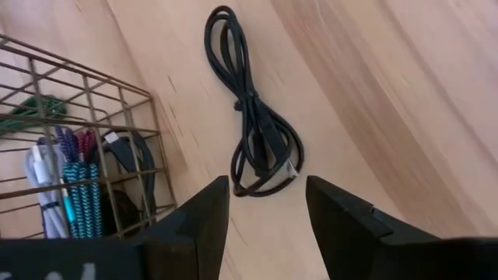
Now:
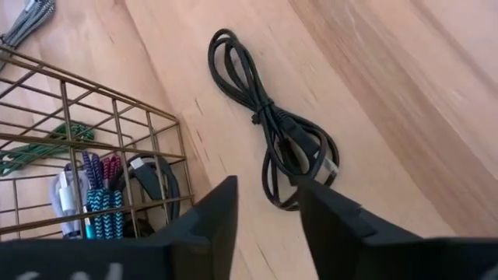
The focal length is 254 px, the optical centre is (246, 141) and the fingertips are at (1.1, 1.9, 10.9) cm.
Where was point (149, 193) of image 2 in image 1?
[124, 165]
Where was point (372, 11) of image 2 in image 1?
out of view
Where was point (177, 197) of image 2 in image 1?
[151, 169]
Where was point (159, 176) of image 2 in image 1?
[134, 150]
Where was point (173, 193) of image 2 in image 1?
[147, 165]
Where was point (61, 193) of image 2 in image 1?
[35, 166]
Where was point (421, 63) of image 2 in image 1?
[374, 48]
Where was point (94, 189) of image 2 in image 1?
[70, 162]
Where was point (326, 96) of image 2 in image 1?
[290, 76]
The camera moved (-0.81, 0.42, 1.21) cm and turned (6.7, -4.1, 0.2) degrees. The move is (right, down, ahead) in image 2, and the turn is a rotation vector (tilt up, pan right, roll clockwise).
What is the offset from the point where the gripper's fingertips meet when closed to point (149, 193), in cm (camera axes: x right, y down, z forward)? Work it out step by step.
Match in image 1: (124, 165)
Lens distortion: small
With the camera's turn undone = (124, 165) rotated by (-6.7, 4.1, -0.2) degrees = (144, 195)
Shift in x = 144 - 149 = -5 px, too small to triangulate
Estimated depth ≈ 18.2 cm
Right of the camera = (x - centre x) × depth / focal length = (149 - 246) × 18.2 / 254 = -7.0 cm
Down from the camera = (y - centre y) × depth / focal length = (193 - 141) × 18.2 / 254 = 3.7 cm
Offset = (right, down, depth) - fingertips = (-7.0, 3.7, 18.2) - (1.1, 1.9, 10.9) = (-8.1, 1.8, 7.3) cm
Between the fingers? no
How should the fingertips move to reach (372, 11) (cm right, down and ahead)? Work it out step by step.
Match in image 1: out of view, so can't triangulate
Estimated depth ≈ 14.4 cm
Right of the camera = (x - centre x) × depth / focal length = (372 - 246) × 14.4 / 254 = 7.1 cm
Down from the camera = (y - centre y) × depth / focal length = (11 - 141) × 14.4 / 254 = -7.4 cm
Offset = (right, down, depth) - fingertips = (7.1, -7.4, 14.4) - (1.1, 1.9, 10.9) = (6.0, -9.3, 3.5) cm
Between the fingers? no
